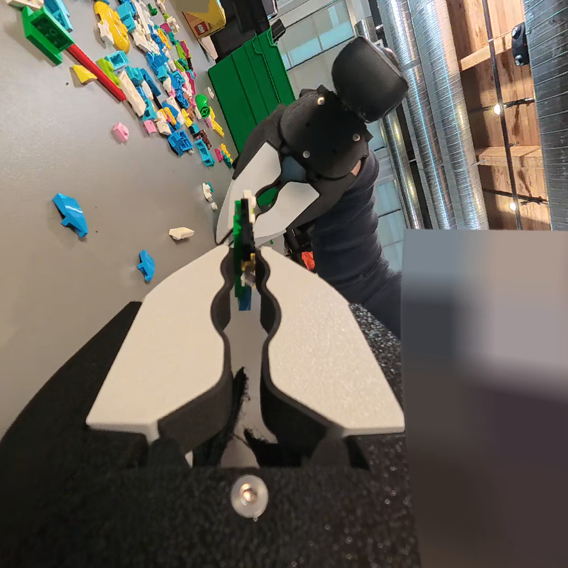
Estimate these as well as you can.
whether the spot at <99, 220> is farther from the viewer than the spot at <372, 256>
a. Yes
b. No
b
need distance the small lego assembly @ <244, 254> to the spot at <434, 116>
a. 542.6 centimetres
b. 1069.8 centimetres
a
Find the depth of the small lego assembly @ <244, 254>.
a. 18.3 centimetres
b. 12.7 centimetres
b
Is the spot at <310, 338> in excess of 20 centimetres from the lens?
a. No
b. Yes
a
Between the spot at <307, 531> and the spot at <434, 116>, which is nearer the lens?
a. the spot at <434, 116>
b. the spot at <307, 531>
b
